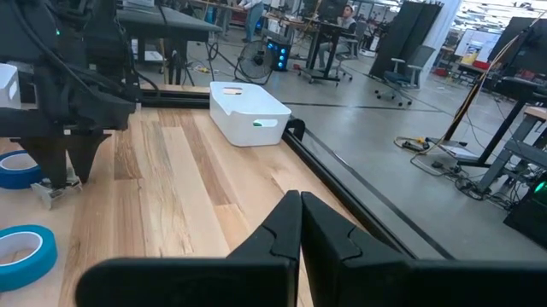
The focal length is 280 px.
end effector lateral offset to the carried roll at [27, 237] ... Left: 10.5 inches.
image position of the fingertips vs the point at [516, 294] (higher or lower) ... Higher.
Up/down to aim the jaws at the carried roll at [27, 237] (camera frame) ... Down.
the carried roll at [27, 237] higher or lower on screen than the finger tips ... Lower.
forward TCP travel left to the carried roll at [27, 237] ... 5.6 inches.
